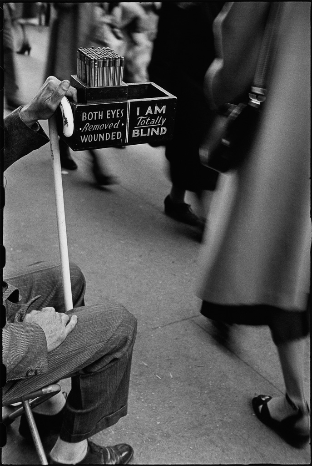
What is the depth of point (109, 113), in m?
1.62
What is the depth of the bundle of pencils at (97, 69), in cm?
158.5
